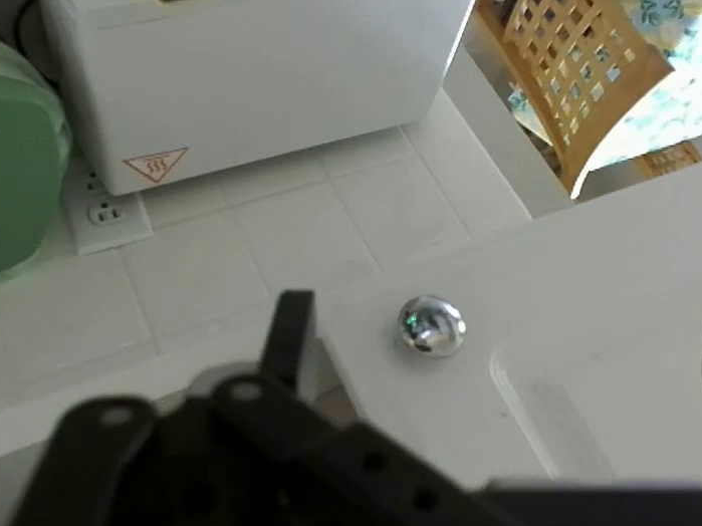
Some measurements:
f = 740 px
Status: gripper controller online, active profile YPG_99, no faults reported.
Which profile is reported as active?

YPG_99

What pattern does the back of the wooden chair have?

A lattice pattern.

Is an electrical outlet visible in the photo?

Yes, one is visible.

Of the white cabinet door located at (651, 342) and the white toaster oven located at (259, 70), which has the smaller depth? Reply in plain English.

The white cabinet door is in front.

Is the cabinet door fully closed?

No, it is open.

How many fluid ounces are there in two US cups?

Two US cups contain 16 US fluid ounces.

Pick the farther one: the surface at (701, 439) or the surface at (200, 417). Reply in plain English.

The surface at (701, 439) is farther.

